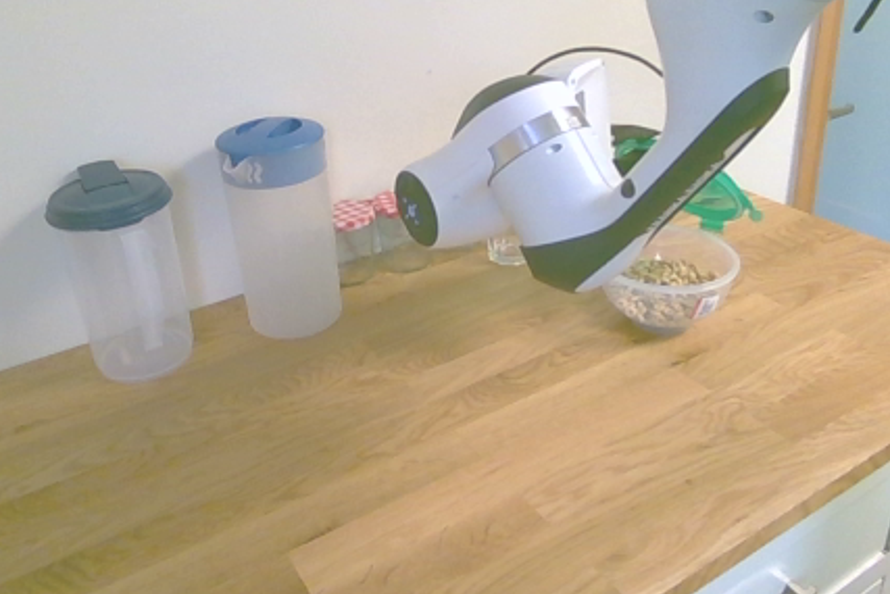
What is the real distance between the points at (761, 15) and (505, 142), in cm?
22.5
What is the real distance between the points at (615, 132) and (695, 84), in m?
0.351
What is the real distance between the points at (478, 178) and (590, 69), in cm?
21.1
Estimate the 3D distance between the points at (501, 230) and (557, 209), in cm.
11.2
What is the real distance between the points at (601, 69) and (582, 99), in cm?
3.8
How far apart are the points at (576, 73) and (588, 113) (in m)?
0.048
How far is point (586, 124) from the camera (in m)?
0.654
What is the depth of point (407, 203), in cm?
70.7
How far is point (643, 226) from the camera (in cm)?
58.5
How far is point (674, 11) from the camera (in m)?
0.491
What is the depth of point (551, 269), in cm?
63.2
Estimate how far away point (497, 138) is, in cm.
64.9
